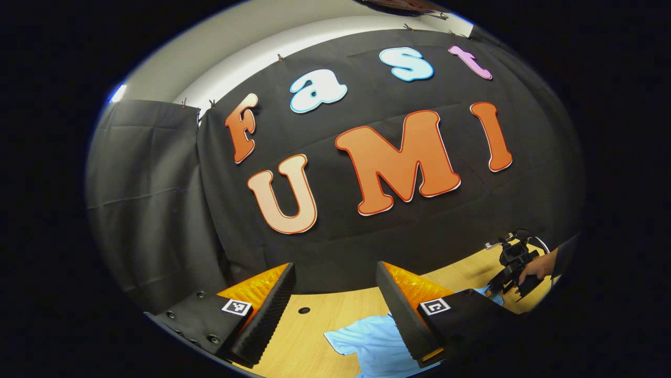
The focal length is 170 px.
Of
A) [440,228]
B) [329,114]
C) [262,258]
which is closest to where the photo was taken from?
[440,228]

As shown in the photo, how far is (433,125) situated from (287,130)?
57.0 cm

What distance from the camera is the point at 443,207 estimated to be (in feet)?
1.628

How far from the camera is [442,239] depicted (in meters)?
0.499

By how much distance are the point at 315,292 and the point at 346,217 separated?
1.599ft

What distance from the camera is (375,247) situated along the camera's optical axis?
0.571 metres

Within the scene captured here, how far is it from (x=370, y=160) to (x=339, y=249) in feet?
1.256

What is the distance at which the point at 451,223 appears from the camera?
492mm

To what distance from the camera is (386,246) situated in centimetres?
55.8

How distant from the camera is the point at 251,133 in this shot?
2.235 feet

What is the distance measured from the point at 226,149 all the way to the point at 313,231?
26.27 inches

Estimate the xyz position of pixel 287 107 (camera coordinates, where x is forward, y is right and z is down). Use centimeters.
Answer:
(63.6, -21.1, -42.2)

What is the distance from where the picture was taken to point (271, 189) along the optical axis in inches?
25.91

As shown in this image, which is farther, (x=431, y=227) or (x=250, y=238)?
(x=250, y=238)

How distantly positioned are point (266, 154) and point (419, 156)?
1.985 ft

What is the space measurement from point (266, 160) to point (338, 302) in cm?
76.3

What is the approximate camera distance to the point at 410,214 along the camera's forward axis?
20.75 inches

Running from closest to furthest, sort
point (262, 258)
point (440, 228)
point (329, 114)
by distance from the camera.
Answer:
point (440, 228) → point (329, 114) → point (262, 258)

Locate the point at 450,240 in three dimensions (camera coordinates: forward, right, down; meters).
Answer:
(0.491, 0.432, 0.206)

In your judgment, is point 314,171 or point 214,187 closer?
point 314,171

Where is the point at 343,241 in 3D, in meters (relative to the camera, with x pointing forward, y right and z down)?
(0.598, 0.031, 0.210)

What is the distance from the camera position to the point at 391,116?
0.519 m

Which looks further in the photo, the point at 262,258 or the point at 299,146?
the point at 262,258
